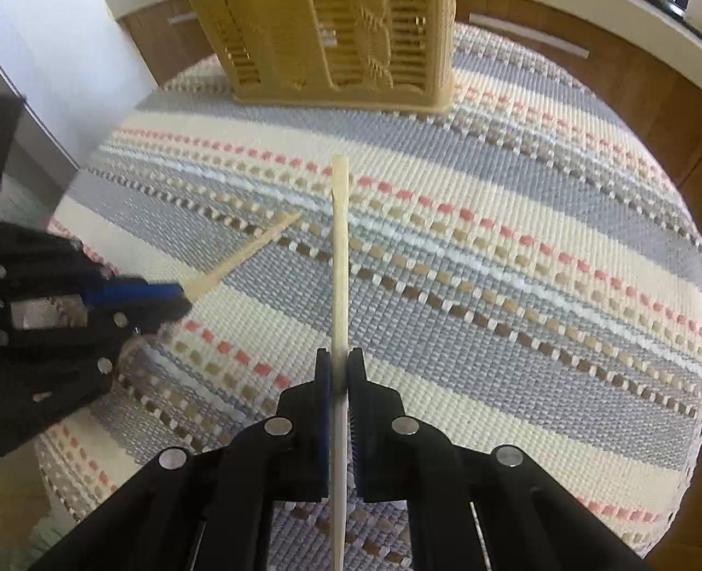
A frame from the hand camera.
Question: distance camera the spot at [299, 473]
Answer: ~0.069 m

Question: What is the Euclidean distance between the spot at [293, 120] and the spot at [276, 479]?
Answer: ~0.243 m

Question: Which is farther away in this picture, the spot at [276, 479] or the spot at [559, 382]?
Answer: the spot at [559, 382]

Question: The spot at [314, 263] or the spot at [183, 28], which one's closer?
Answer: the spot at [314, 263]

